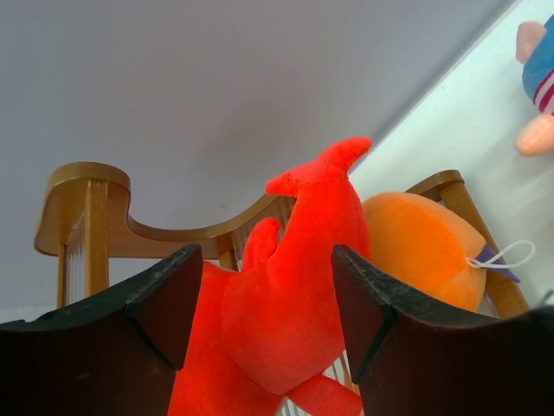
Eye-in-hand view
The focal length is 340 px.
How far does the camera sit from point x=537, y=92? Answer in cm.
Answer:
23.0 centimeters.
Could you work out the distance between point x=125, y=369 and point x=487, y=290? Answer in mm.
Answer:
278 millimeters.
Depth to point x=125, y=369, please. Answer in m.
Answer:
0.077 meters.
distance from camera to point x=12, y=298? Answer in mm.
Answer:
382 millimeters.
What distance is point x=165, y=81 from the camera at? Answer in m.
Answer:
0.245 meters.
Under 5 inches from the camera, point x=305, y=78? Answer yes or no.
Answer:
No.
